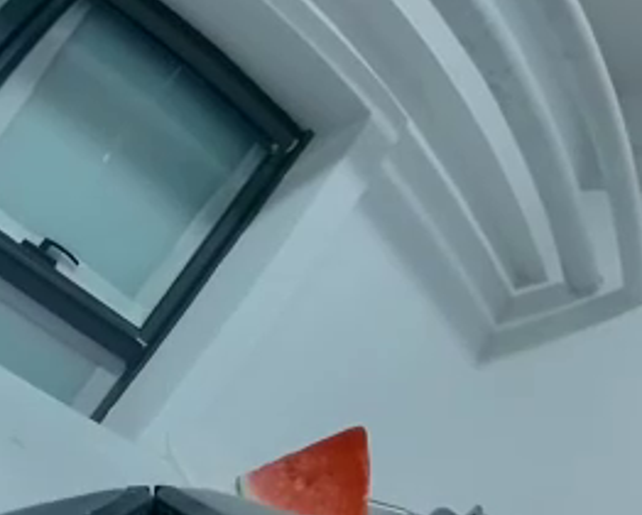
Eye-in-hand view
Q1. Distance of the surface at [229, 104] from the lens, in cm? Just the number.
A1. 108.8

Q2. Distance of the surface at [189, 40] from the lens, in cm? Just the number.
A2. 96.1

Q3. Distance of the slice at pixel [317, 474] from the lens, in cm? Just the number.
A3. 16.0

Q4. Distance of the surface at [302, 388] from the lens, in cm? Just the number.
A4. 99.4

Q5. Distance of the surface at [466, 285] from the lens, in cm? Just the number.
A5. 140.3

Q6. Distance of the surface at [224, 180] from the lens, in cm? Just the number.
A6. 111.8

